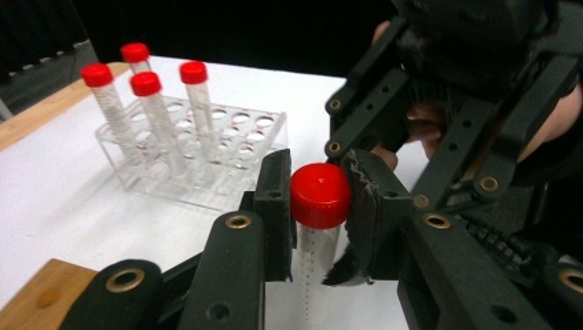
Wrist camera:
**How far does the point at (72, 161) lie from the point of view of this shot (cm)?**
Around 34.3 centimeters

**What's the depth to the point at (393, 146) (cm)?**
Around 16.8 centimeters

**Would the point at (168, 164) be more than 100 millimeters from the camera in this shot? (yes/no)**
Yes

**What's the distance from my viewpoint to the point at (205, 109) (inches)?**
Around 10.0 inches

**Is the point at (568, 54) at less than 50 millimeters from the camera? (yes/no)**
No

